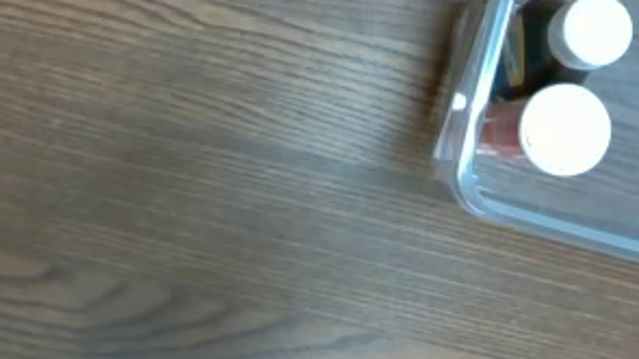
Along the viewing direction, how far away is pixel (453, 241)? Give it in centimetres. 40.8 centimetres.
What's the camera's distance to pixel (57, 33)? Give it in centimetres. 38.3 centimetres.
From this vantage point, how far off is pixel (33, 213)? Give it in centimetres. 38.8 centimetres.
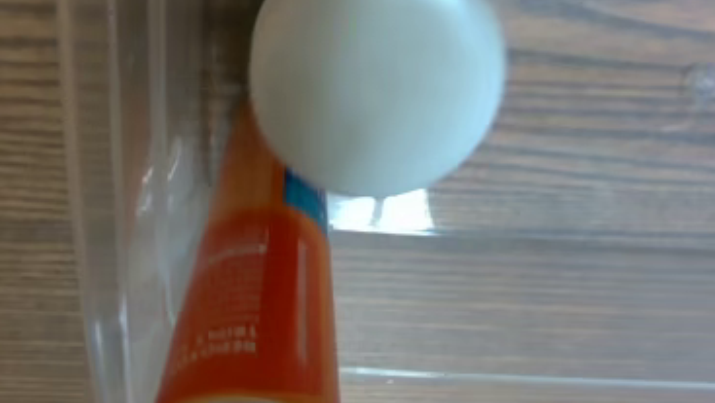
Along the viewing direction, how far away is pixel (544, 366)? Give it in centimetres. 25.0 centimetres.
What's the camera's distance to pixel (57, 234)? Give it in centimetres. 20.0 centimetres.
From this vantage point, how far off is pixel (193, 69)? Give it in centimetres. 18.4 centimetres.
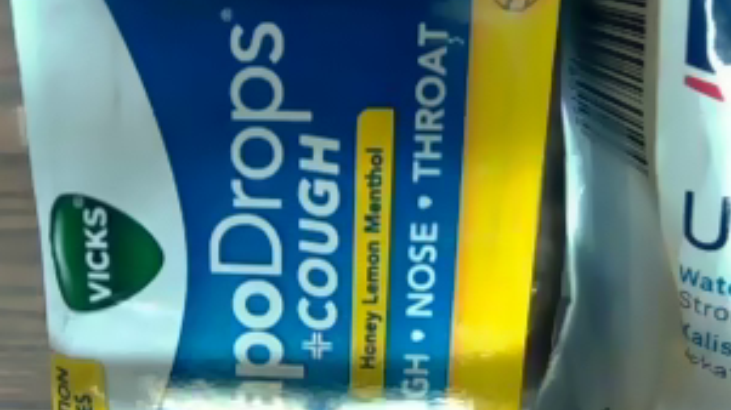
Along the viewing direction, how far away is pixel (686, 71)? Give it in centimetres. 9.7 centimetres.
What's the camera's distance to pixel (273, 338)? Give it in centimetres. 12.4 centimetres.
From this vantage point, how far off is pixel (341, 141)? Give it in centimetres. 11.5 centimetres.
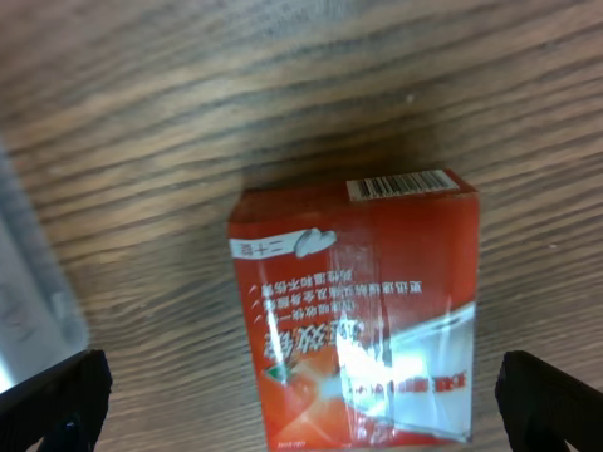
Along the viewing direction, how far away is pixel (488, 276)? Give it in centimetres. 15.0 centimetres.
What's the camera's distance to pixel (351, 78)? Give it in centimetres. 13.0 centimetres.
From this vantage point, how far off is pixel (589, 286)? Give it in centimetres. 15.0 centimetres.
